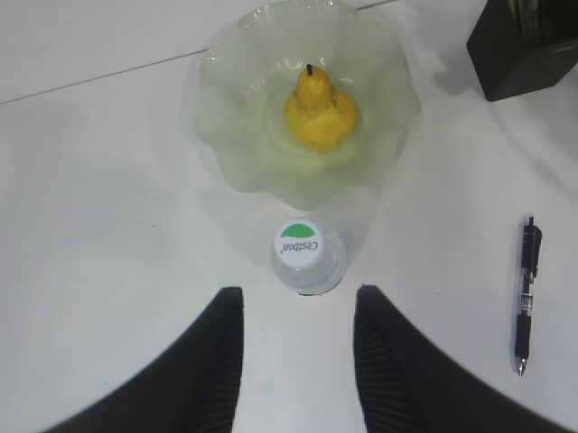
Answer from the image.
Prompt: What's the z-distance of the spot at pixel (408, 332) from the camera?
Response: The depth is 9.3 centimetres.

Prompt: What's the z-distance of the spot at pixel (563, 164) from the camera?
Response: The depth is 44.7 centimetres.

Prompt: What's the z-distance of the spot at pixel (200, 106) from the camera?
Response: The depth is 44.5 centimetres.

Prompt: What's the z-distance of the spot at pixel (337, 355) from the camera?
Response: The depth is 42.9 centimetres.

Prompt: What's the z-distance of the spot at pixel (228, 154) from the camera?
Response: The depth is 43.7 centimetres.

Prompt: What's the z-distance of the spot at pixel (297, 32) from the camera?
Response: The depth is 47.2 centimetres.

